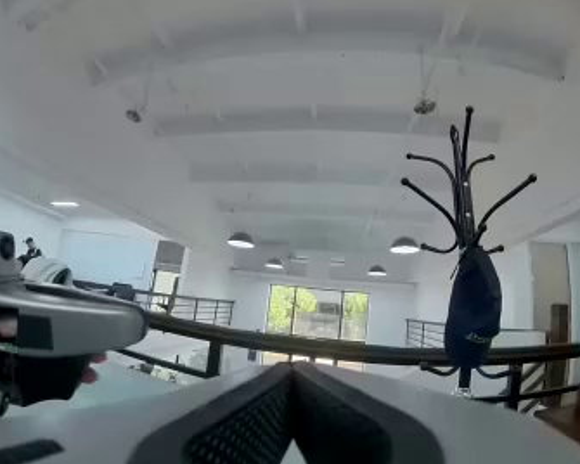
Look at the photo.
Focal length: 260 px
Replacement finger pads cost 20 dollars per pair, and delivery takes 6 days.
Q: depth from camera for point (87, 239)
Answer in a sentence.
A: Point (87, 239) appears at a camera distance of 6.68m.
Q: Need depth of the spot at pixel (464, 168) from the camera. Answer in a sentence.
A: The spot at pixel (464, 168) appears at a camera distance of 0.76m.
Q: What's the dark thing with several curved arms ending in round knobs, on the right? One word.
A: Rack
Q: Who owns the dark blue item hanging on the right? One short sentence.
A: I can't tell who owns it from a photo.
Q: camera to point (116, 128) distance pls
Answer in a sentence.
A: Point (116, 128) lies at roughly 3.75m from the camera.
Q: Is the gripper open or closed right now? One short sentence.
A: The gripper looks closed, with its two fingertips meeting.
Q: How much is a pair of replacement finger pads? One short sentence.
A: A pair costs 20 dollars.
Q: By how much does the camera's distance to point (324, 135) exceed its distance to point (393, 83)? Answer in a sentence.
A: The additional distance from the camera to point (324, 135), beyond point (393, 83), is 1.11m.
